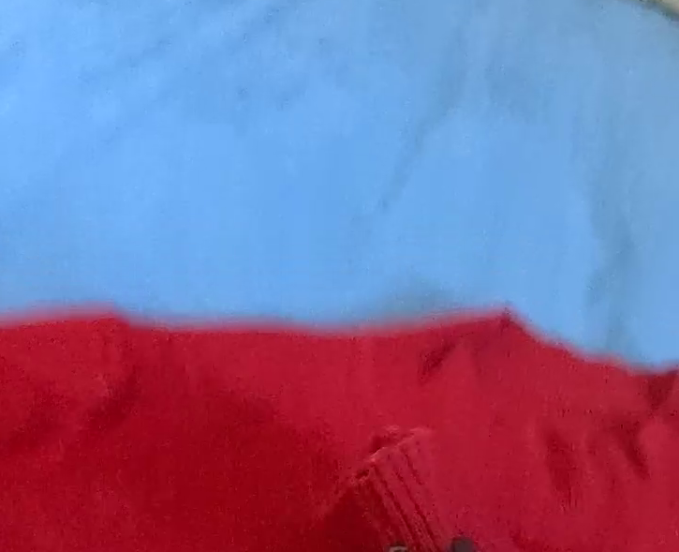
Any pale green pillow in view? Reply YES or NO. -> NO
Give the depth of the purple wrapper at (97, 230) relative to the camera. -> This image doesn't seem to have a purple wrapper in it.
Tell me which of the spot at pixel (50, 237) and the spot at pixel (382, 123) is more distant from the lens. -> the spot at pixel (382, 123)
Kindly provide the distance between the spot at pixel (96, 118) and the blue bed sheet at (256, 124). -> 79 mm
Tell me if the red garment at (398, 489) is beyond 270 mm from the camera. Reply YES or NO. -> NO
